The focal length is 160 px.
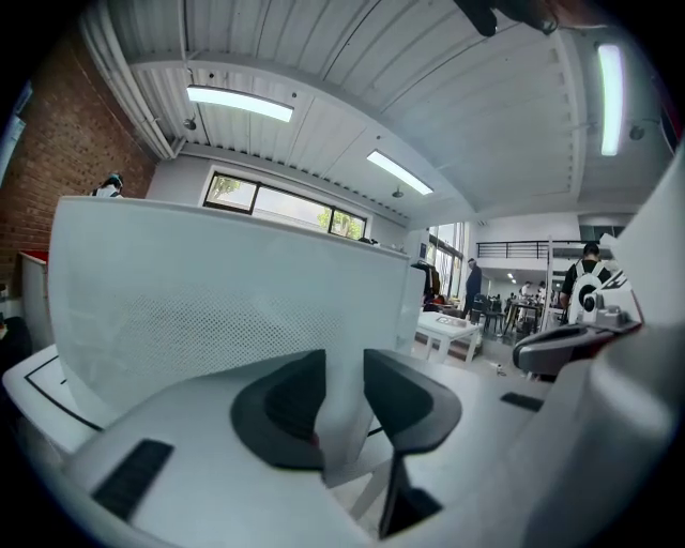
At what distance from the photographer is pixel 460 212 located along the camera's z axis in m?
2.871

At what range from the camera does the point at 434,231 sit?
4.838 m

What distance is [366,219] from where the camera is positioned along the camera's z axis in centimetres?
377.6

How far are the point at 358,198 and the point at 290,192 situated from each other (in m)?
1.417

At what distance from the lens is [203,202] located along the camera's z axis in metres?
2.136

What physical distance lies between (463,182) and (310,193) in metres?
2.760

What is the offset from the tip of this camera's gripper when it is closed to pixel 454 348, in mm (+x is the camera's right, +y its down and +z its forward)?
(1898, 1231, 2248)

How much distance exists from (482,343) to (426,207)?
3.003 metres

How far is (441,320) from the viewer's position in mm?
1259

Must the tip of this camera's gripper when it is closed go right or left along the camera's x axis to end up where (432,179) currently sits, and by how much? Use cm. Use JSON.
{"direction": "right", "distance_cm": 147.0}

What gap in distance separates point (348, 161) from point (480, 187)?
2277 millimetres

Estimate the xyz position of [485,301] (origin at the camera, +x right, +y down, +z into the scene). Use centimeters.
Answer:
(291.7, 55.2, 271.2)

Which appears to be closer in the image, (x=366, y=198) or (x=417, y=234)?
(x=366, y=198)

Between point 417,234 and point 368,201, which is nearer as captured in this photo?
point 368,201

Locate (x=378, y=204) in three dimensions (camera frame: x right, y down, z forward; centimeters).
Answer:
(78.9, -164.2, 357.7)

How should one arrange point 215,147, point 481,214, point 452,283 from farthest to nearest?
point 452,283
point 481,214
point 215,147

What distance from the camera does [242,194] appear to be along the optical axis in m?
2.484

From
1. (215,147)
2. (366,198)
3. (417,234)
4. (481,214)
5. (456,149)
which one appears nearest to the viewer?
(456,149)

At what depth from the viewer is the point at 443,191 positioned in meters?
2.526

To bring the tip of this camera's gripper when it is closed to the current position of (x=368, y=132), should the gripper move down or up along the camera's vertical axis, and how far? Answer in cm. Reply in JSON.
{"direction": "up", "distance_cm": 185.0}

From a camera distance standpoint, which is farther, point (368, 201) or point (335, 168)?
point (368, 201)

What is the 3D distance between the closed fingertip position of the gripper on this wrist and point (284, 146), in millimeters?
2924

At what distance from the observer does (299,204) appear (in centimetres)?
306.2

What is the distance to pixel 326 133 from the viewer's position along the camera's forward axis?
173.2 centimetres

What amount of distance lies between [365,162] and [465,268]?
5.437 m

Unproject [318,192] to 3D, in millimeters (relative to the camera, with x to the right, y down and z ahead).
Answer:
(-521, -1640, 2974)

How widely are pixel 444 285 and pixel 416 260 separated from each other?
6.095 ft
